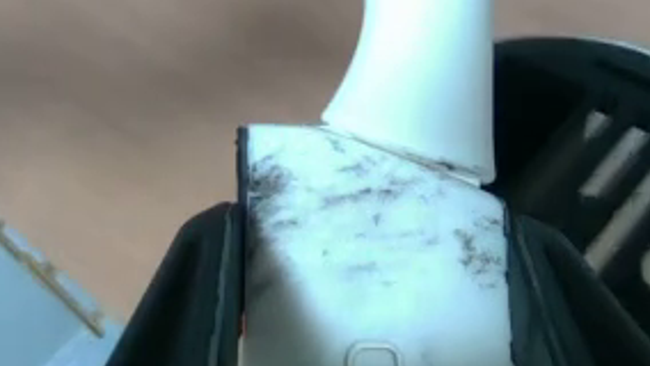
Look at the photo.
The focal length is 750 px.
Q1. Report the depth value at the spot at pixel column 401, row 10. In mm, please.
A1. about 136 mm

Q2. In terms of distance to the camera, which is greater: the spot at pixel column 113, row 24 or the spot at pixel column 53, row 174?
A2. the spot at pixel column 113, row 24

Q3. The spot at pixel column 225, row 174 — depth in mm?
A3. about 577 mm

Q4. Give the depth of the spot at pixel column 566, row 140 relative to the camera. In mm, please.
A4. about 268 mm

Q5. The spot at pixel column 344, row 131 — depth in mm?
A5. about 134 mm

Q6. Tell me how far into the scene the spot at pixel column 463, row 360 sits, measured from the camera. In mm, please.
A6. about 120 mm

